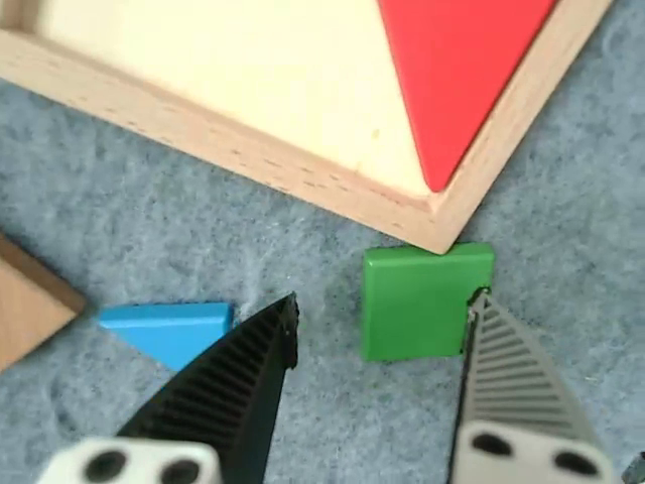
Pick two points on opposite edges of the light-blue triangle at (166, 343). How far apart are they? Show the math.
Real span ~ 1.8 cm
Edges: (165, 305), (167, 366)
Span in pixels = sqrt((167 - 165)**2 + (366 - 305)**2) = 61 px
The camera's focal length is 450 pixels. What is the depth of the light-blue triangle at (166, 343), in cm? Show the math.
Distance = focal length * real span / span in pixels = 450 * 1.8 / 61 = 13.3 cm
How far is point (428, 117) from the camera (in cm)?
10.4
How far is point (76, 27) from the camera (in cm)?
9.6
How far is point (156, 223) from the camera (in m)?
0.121
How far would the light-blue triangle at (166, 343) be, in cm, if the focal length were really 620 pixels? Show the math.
Distance = focal length * real span / span in pixels = 620 * 1.8 / 61 = 18.3 cm
